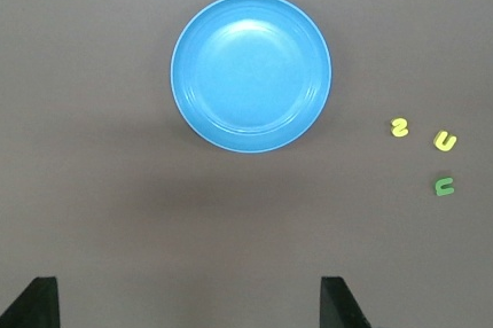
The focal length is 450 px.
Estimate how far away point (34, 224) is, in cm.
61.9
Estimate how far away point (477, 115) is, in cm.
58.1
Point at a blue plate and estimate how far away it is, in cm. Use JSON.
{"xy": [250, 76], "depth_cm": 56.5}
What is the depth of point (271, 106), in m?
0.571
